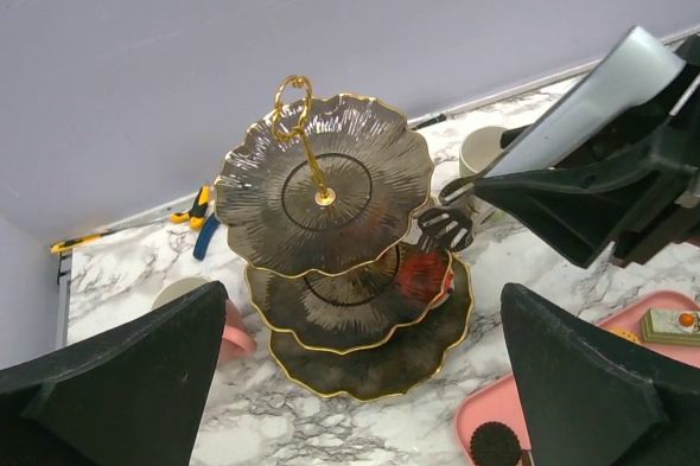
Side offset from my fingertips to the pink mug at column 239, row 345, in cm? 14.5cm to the left
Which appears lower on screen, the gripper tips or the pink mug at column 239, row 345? the pink mug at column 239, row 345
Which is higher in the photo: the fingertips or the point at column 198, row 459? the fingertips
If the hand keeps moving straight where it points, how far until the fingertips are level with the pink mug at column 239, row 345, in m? roughly 0.141m
